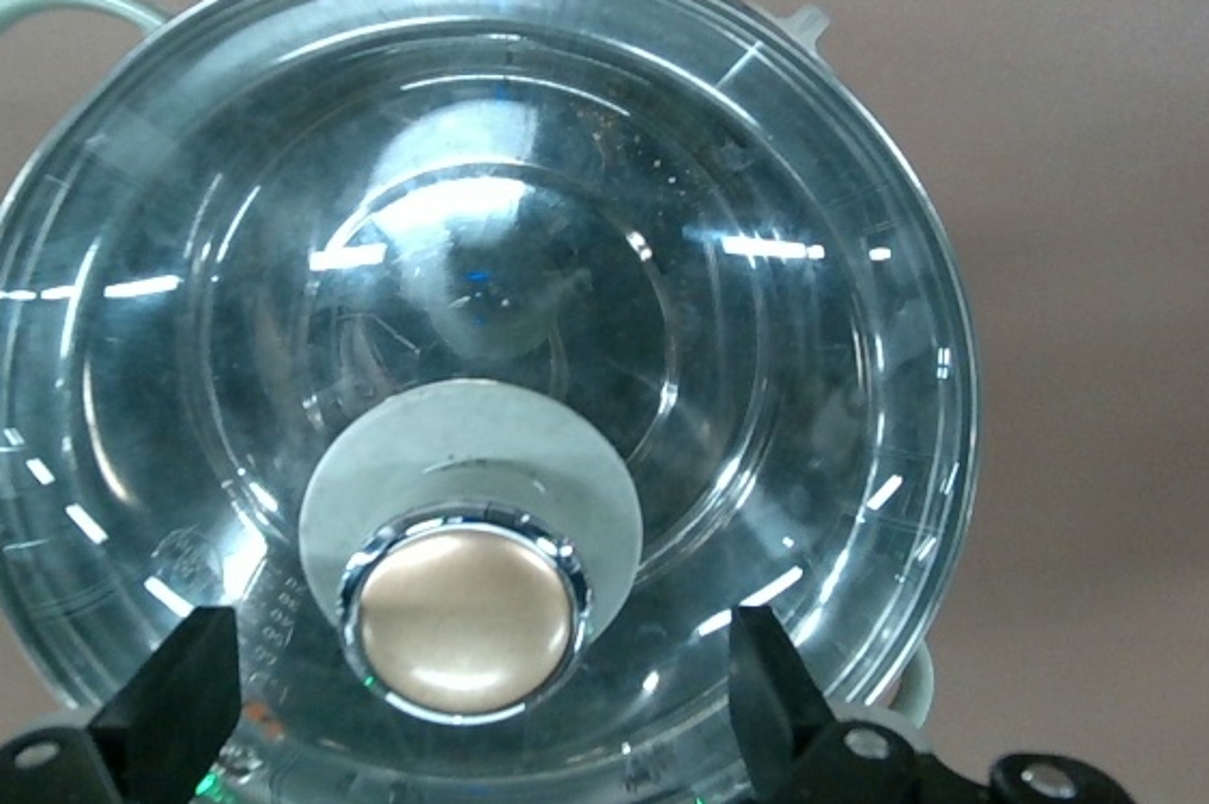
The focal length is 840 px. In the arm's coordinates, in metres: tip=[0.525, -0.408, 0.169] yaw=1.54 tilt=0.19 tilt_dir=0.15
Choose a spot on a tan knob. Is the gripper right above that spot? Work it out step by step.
Tan knob: pixel (467, 611)
Going straight down, the gripper lands at: (485, 623)
Error right in the image: about -0.002 m
Error up in the image: about 0.013 m
Image right, in the arm's axes = (cos(yaw), sin(yaw)) = (cos(1.54), sin(1.54)) = (0.031, 1.000)
Image up, in the arm's axes = (-sin(yaw), cos(yaw)) = (-1.000, 0.031)
Move = error right * image right + error up * image up = -0.002 * (0.031, 1.000) + 0.013 * (-1.000, 0.031) = (-0.013, -0.002) m
New position = tip + move = (0.525, -0.408) + (-0.013, -0.002) = (0.512, -0.410) m
Length of the move = sqrt((-0.013)^2 + (-0.002)^2) = 0.013 m
Lined up (within 0.02 m)? 0.013 < 0.02, so yes
